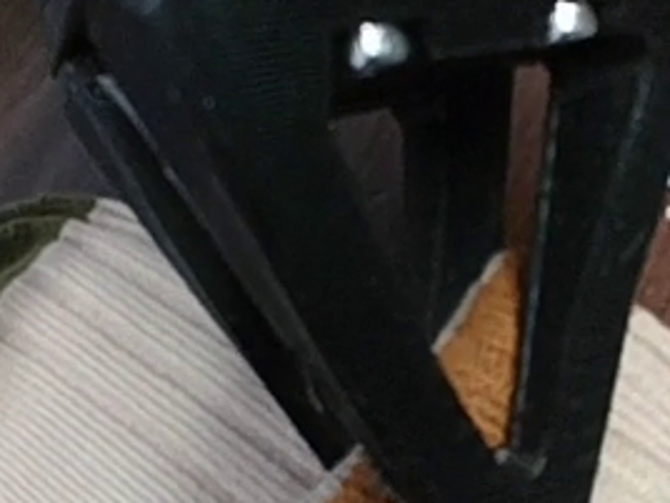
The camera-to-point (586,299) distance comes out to 3.4 in.
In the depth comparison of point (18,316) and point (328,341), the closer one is point (328,341).
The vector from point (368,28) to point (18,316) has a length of 5.1 in.
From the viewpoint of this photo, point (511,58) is 3.0 in away.
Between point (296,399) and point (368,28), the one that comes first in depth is point (368,28).
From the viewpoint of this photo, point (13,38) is 9.5 in away.
